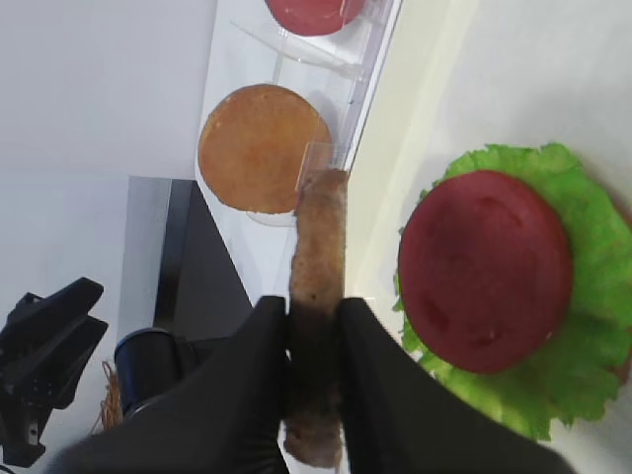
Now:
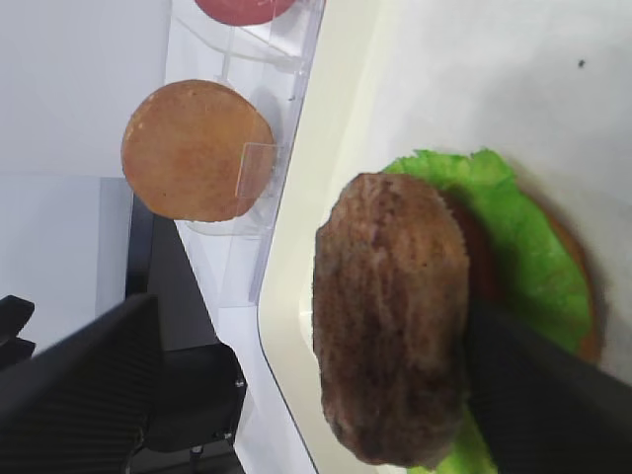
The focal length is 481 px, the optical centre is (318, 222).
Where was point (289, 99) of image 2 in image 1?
[349, 102]
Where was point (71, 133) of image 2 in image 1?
[117, 134]
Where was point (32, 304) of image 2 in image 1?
[101, 287]
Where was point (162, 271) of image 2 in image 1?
[197, 267]
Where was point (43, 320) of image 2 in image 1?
hidden
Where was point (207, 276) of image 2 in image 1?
[251, 268]
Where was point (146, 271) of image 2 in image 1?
[178, 268]
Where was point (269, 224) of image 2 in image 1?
hidden
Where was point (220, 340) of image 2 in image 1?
hidden
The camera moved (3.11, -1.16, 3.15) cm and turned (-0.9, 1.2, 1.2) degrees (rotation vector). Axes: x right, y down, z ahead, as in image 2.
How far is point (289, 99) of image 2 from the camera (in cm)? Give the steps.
Same point in image 1: (349, 102)
Lens distortion: small
Without the rotation = (349, 102) rotated by (0.9, -1.2, -1.2) degrees = (336, 94)
Parallax in x = 336 - 289 = 47 px
Pixels from centre = 336 - 318 = 18 px
Depth = (focal length * move right - pixels from centre * move ahead) / parallax = (481 * 3.11 - 18 * 3.15) / 47 = (1495.91 - 56.7) / 47 = 1439.21 / 47 = 30.6 cm
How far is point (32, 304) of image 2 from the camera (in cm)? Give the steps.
Same point in image 1: (101, 287)
Lens distortion: small
Without the rotation = (101, 287) rotated by (0.9, -1.2, -1.2) degrees = (91, 285)
Parallax in x = 91 - 32 = 59 px
Pixels from centre = 91 - 318 = -227 px
Depth = (focal length * move right - pixels from centre * move ahead) / parallax = (481 * 3.11 - (-227) * 3.15) / 59 = (1495.91 - (-715.05)) / 59 = 2210.96 / 59 = 37.5 cm
